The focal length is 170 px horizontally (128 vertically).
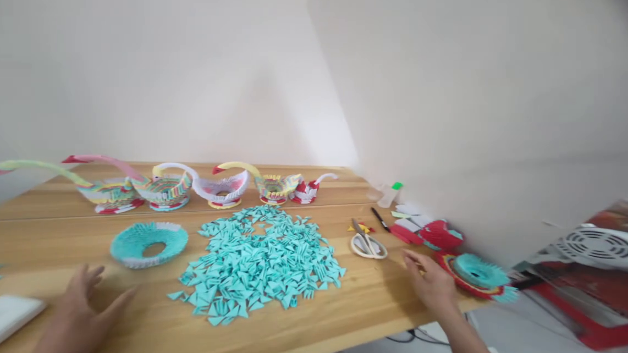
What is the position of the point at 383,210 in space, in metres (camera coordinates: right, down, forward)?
(0.257, 0.171, 0.696)

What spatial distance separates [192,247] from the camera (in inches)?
14.20

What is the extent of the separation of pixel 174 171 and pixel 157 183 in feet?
0.215

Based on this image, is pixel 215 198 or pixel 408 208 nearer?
pixel 215 198

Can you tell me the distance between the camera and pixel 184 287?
285 mm

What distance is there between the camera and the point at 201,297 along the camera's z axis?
0.276 metres

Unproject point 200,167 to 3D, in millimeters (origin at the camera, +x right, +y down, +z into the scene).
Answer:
(-533, -59, 743)

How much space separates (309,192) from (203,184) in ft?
1.122

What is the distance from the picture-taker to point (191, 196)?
1.697ft

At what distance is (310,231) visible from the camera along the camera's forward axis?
46.4cm

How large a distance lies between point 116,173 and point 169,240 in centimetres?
26.6

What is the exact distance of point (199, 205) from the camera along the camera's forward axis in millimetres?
490

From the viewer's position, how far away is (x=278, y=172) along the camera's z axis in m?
0.664

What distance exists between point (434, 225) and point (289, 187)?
17.28 inches

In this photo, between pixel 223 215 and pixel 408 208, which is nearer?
pixel 223 215

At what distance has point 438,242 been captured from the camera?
525 millimetres

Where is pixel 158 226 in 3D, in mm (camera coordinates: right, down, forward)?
(-347, 149, 337)

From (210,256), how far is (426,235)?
590 millimetres

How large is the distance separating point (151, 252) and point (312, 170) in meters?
0.600

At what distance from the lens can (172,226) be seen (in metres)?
0.349
